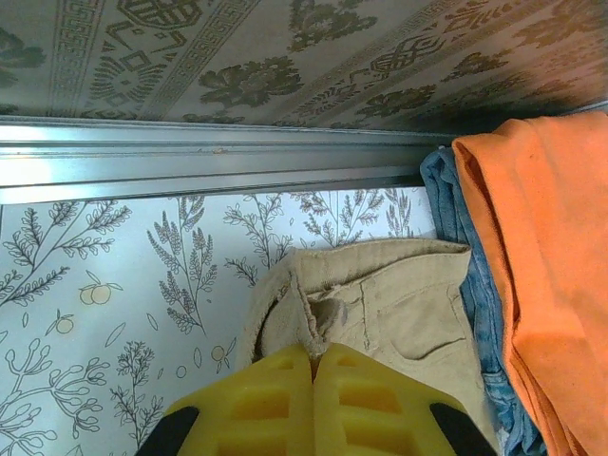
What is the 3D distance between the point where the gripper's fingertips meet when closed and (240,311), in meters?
0.144

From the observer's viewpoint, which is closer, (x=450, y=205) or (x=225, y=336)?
(x=225, y=336)

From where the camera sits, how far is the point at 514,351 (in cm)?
34.3

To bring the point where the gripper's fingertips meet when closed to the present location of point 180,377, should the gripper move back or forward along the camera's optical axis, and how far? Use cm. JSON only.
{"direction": "forward", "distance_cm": 11.1}

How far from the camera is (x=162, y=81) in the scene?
0.201 meters

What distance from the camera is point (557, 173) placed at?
1.209 ft

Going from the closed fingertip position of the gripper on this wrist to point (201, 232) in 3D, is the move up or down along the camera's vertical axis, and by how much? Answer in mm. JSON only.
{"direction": "up", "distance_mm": 32}

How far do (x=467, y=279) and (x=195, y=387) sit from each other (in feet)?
0.863

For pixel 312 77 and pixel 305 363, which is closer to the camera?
pixel 305 363

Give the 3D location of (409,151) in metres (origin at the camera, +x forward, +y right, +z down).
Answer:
(0.386, 0.107, -0.081)

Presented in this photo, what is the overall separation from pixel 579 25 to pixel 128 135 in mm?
286

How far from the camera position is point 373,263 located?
29.0cm

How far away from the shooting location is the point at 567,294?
0.387m

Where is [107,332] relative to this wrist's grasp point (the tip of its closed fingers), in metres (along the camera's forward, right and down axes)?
(0.091, -0.102, 0.018)

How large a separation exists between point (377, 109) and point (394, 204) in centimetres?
8.4

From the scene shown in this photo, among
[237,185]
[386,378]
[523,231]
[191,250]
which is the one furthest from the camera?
[523,231]

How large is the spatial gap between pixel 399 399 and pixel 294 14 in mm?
157

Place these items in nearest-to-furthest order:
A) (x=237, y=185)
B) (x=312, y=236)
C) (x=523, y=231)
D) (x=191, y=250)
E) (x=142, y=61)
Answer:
(x=142, y=61) → (x=191, y=250) → (x=237, y=185) → (x=312, y=236) → (x=523, y=231)

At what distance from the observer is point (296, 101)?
267mm

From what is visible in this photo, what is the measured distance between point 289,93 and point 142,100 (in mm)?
93

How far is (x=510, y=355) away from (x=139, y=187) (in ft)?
1.121

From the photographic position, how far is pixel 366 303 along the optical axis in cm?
28.0

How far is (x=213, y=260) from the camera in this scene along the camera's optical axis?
0.728 ft

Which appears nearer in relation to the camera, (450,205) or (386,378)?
(386,378)

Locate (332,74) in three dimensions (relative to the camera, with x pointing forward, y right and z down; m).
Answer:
(0.231, 0.016, -0.097)

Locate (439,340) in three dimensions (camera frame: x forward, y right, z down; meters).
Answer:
(0.326, 0.117, 0.099)

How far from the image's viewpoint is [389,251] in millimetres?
300
